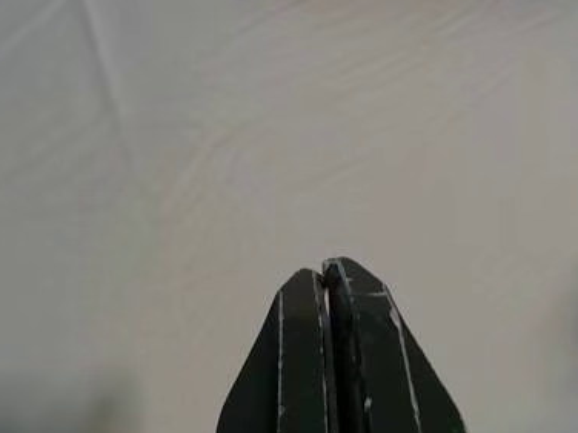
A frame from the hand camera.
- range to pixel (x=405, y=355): 7.9 centimetres
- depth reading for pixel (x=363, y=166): 34.0 centimetres
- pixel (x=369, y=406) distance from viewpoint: 7.1 centimetres
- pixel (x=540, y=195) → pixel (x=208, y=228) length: 17.5 centimetres
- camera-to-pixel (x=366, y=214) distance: 33.0 centimetres
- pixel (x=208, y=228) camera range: 33.8 centimetres
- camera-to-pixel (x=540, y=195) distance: 32.5 centimetres
